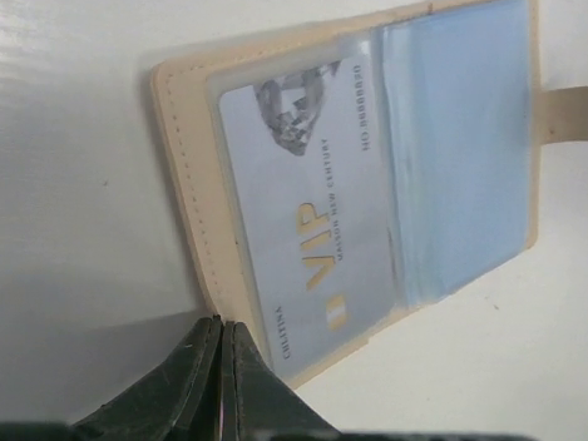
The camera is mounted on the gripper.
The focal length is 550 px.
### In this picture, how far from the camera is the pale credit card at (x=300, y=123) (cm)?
15.7 cm

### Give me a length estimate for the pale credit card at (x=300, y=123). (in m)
0.090 m

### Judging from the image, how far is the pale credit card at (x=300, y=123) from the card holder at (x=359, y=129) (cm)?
2.3 cm

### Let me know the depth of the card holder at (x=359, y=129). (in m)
0.169 m

